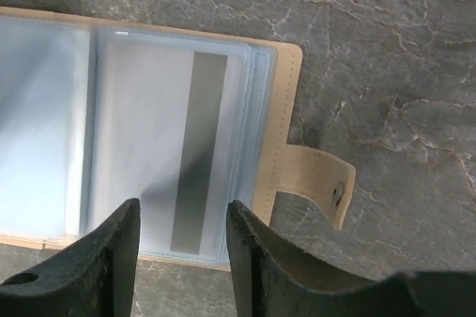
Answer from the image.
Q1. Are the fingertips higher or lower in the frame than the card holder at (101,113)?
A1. lower

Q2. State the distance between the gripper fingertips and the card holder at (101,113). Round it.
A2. 0.05 m

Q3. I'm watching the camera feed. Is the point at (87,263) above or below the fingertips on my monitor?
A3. below

